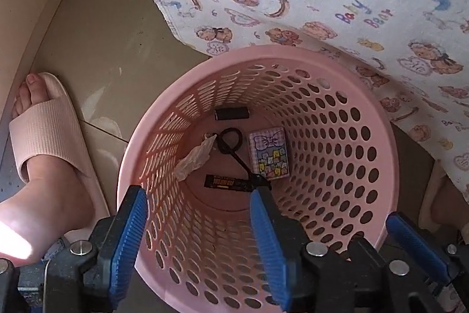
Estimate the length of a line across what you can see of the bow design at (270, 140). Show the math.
Actual size ≈ 4.6 cm
Edge pixels: (253, 143), (284, 138)
Size in the image = √((284 - 253)² + (143 - 138)²) = 31 px
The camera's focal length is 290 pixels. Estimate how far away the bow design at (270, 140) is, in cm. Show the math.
Distance = focal length × actual size / size in the image = 290 × 4.6 / 31 = 43.0 cm
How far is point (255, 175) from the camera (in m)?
0.410
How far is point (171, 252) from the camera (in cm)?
26.0
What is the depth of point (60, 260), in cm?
6.8
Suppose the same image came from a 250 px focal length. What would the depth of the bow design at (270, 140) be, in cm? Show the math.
Distance = focal length × actual size / size in the image = 250 × 4.6 / 31 = 37.1 cm
